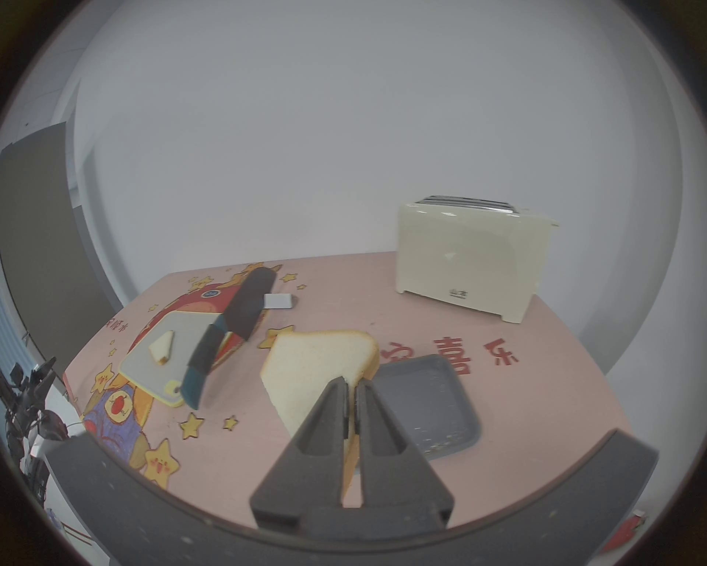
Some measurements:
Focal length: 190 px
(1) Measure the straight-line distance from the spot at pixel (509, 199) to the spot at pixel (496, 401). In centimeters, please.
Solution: Around 50.9 cm.
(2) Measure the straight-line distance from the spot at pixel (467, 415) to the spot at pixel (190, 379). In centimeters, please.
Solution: Around 29.7 cm.
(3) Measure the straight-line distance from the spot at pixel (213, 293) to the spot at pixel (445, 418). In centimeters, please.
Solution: Around 53.7 cm.
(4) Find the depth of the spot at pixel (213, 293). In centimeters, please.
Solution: Around 43.0 cm.
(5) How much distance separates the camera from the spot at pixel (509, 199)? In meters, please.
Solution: Around 0.397 m.
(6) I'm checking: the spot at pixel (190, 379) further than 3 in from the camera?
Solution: Yes.
